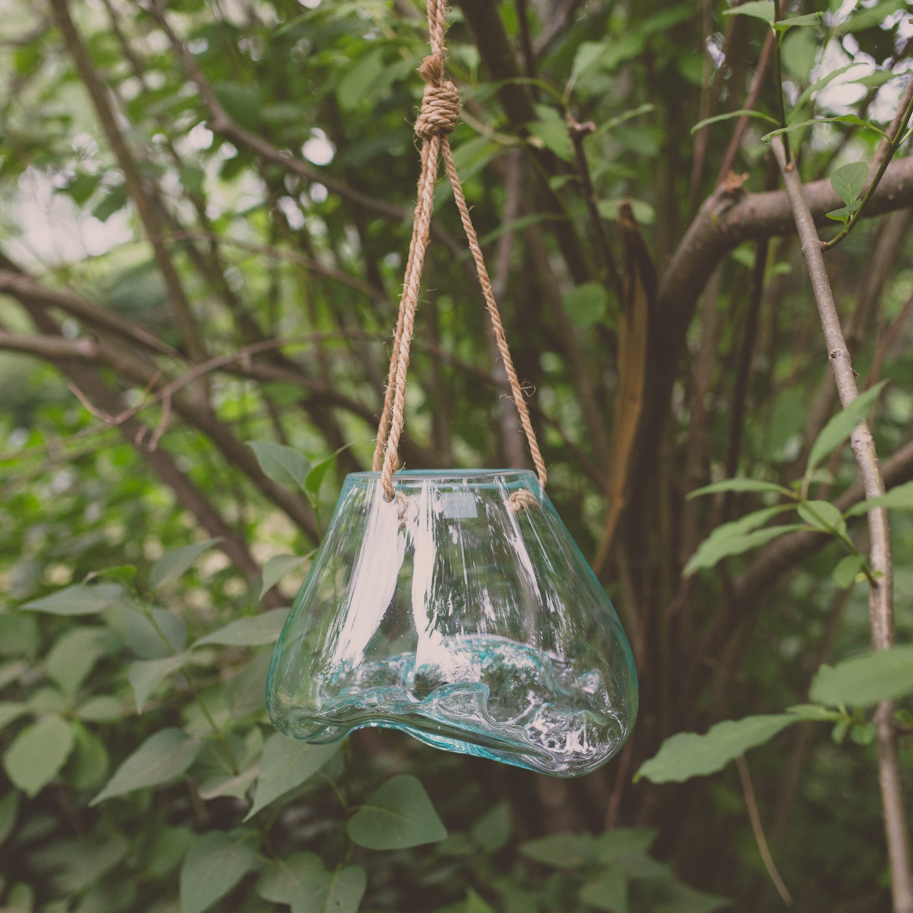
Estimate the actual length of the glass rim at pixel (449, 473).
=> 9.7 cm.
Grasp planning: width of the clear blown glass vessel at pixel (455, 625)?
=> 17.0 cm.
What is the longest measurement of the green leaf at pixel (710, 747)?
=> 7.9 cm.
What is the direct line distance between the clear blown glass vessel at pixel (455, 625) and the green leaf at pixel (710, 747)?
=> 13.0 cm.
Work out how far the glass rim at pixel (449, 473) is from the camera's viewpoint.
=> 51.5 cm.
